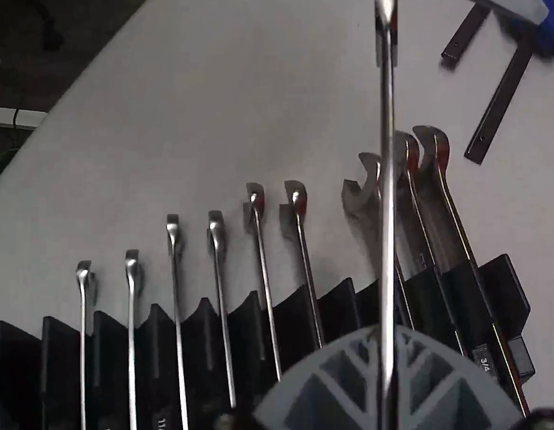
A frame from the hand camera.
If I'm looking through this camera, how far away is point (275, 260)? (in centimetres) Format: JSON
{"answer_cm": 23.0}

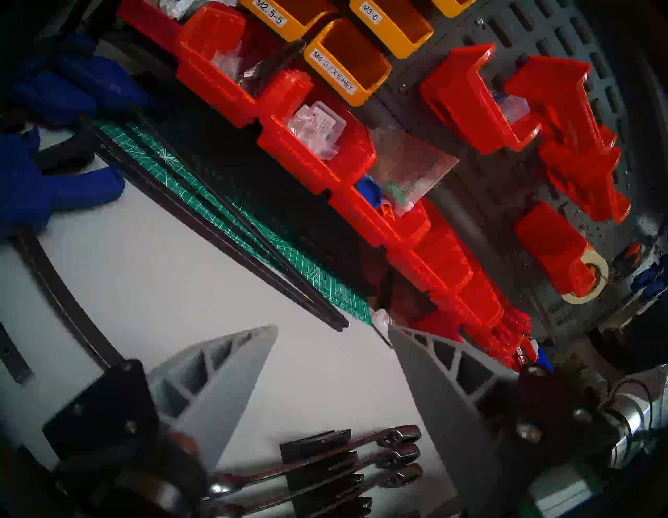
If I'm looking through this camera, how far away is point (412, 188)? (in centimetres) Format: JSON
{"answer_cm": 30.7}

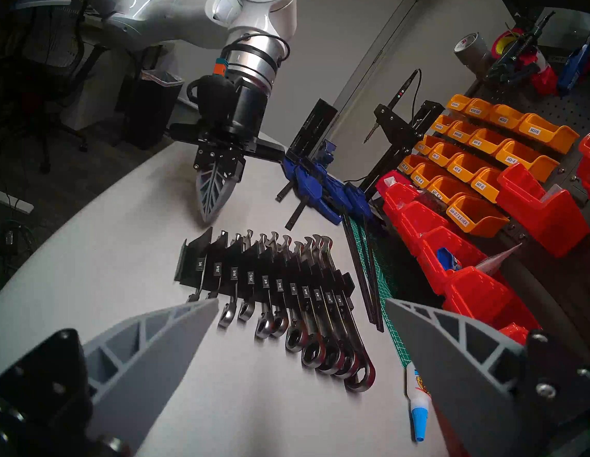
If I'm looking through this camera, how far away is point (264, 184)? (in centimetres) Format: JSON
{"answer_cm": 53.2}

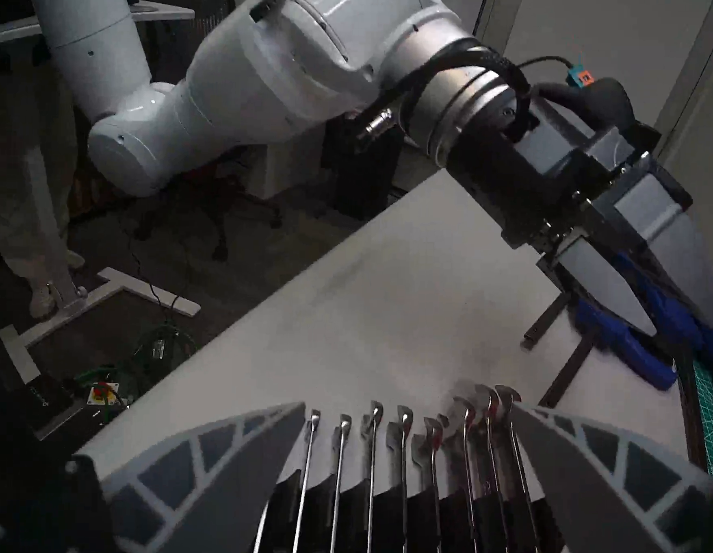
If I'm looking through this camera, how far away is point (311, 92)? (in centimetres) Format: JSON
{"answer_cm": 31.5}

